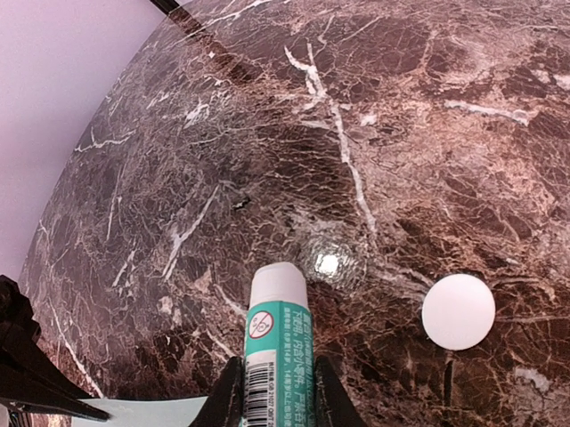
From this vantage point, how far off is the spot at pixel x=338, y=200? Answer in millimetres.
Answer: Depth: 139 mm.
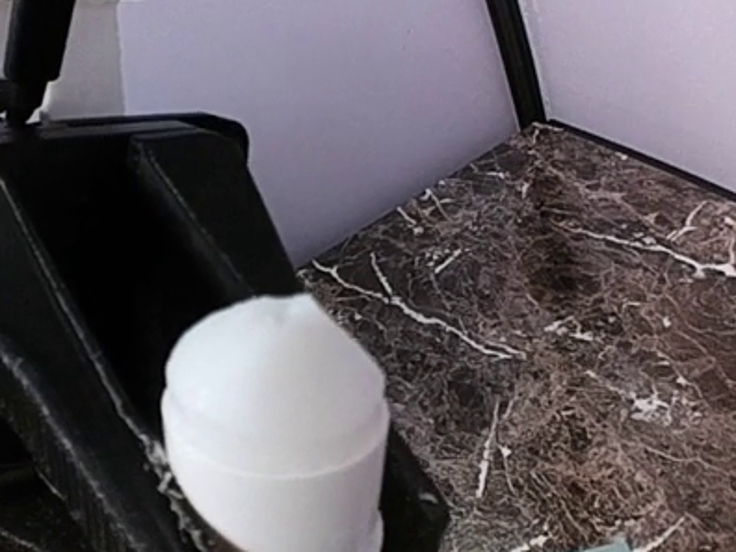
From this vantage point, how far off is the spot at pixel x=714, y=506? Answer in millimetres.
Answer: Depth: 361 mm.
